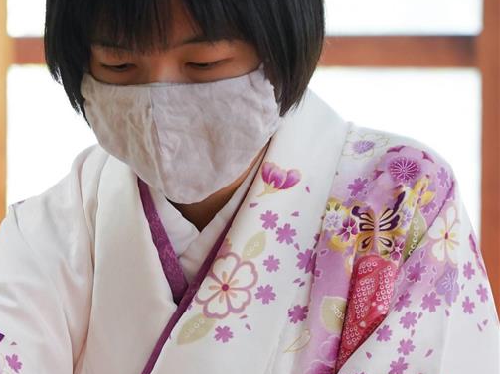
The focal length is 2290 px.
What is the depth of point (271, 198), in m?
1.914
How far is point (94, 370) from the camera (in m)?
1.947
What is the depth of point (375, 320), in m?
1.858
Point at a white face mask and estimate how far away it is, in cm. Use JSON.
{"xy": [183, 129], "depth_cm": 183.4}
